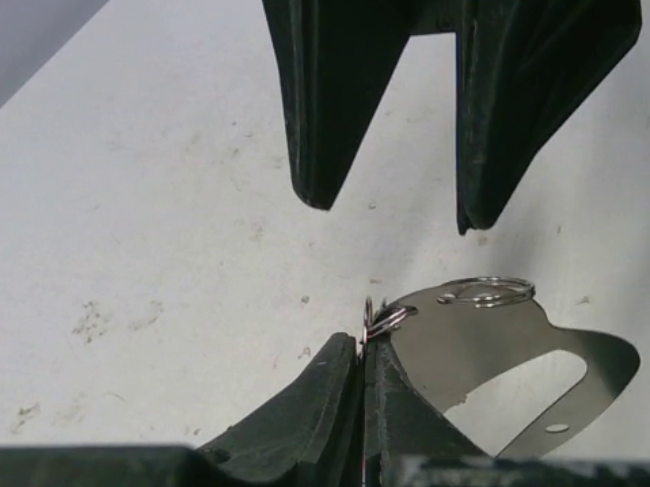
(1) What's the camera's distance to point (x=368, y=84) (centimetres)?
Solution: Its depth is about 19.4cm.
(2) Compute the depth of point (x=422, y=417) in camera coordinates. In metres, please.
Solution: I'd say 0.088m.
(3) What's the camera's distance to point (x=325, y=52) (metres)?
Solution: I'd estimate 0.175m.
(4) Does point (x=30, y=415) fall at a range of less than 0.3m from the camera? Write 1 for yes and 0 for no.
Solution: 0
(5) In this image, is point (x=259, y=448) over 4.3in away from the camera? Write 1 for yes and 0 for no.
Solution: 0
